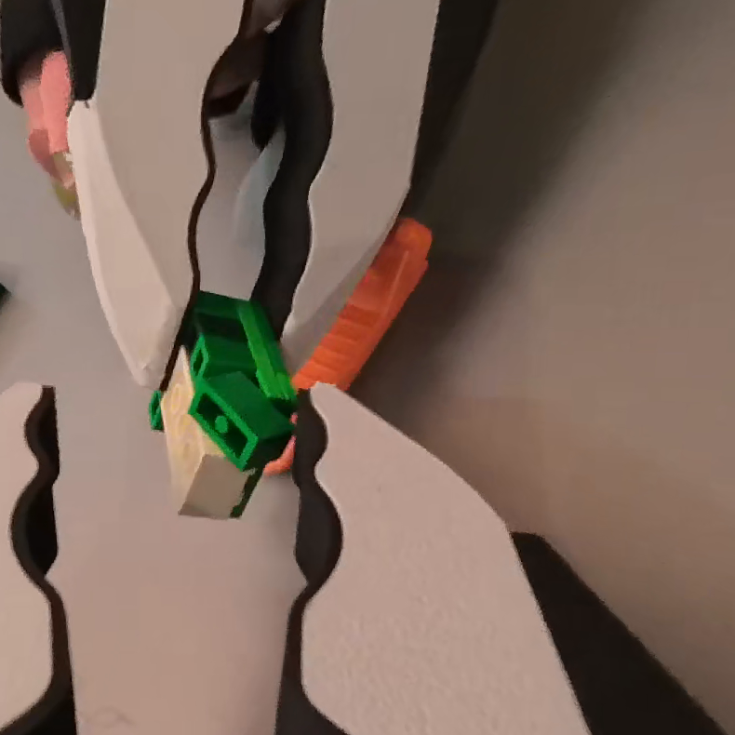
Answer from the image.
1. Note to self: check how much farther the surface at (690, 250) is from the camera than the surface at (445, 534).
~89 millimetres.
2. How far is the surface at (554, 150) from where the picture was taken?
~211 millimetres.
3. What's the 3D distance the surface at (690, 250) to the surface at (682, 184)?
~18 millimetres.
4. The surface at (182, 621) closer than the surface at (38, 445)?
Nope.
